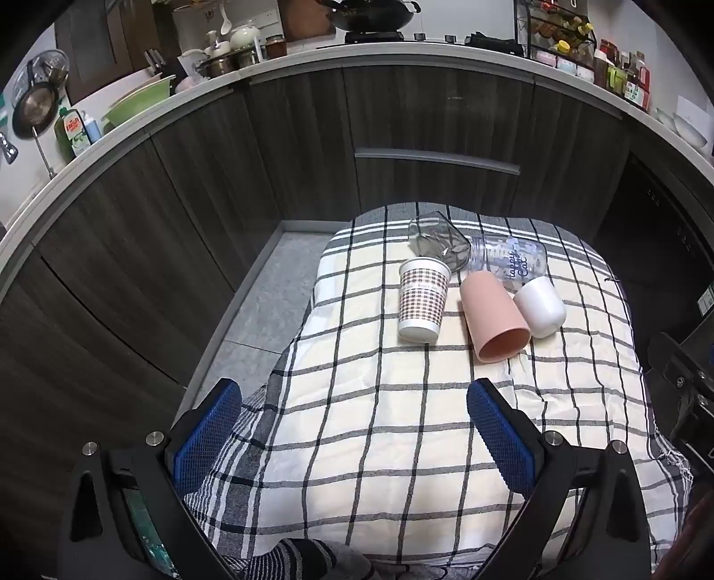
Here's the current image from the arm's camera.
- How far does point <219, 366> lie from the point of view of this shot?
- 88.9cm.
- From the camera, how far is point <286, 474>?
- 24.5cm.
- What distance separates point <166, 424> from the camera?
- 64.5cm.
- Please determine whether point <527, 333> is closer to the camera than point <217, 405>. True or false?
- False.
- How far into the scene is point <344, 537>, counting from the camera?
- 21.1cm.
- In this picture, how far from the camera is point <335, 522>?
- 22.1cm.
